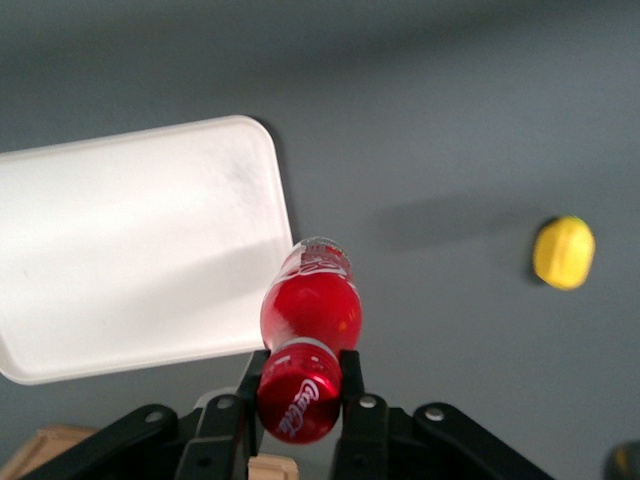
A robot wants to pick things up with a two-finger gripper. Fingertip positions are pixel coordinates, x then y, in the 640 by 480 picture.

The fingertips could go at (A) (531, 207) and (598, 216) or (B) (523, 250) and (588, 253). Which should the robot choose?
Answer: B

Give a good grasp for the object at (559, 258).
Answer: [[542, 284], [566, 210]]

